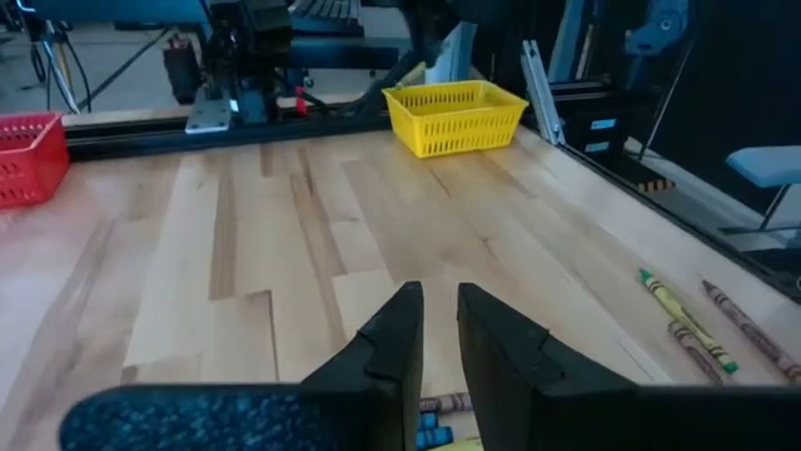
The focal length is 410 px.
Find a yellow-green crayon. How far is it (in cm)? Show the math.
Position in the image: (671, 306)
Endpoints: (640, 271), (734, 371)
Apparent span = sqrt((734 - 640)^2 + (371 - 271)^2) = 137 px
Real span: about 9.0 cm
Depth = focal length * real span / apparent span = 410 * 9.0 / 137 = 26.9 cm
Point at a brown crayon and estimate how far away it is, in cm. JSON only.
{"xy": [764, 342], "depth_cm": 25.7}
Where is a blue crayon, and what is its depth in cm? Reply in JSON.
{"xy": [429, 421], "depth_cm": 20.7}
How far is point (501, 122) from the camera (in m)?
0.485
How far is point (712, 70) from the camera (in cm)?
207.7
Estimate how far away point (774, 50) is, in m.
1.801
